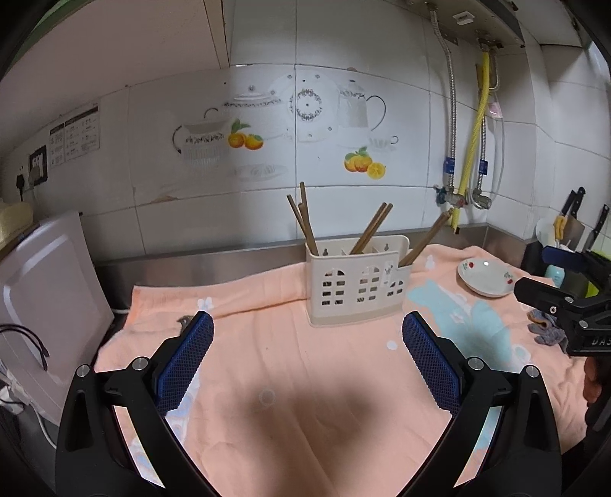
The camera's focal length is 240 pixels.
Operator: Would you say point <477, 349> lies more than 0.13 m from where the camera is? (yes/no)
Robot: yes
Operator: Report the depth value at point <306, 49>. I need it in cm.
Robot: 34 cm
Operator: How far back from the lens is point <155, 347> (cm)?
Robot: 30 cm
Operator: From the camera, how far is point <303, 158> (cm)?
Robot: 43 cm
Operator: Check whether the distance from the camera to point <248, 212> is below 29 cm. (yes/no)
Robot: no
